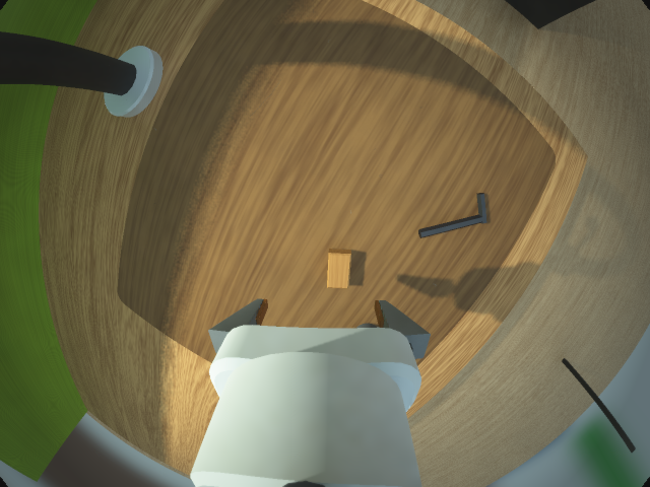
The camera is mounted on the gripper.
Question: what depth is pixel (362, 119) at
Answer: 20.8 centimetres

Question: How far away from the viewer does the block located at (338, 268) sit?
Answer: 23.8 centimetres

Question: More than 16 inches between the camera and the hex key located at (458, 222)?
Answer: no

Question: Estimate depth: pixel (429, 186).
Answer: 22.4 centimetres

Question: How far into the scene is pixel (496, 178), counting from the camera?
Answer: 21.6 centimetres

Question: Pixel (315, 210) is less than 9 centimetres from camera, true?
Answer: no

